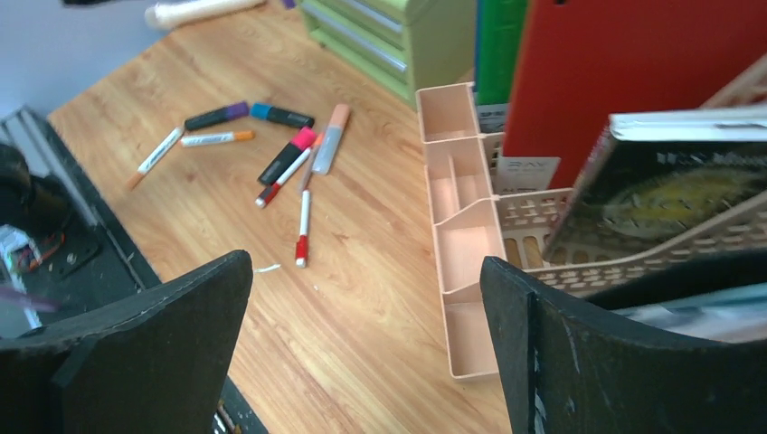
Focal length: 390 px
Question: If a vertical line through the gripper splits the frame and I delete the piece lacking the book located at x=675, y=166, is it the right or left piece that gets deleted?
Answer: Left

Question: For someone behind the camera facing the same way, is the red folder located at x=624, y=56 on their right-hand side?
Answer: Yes

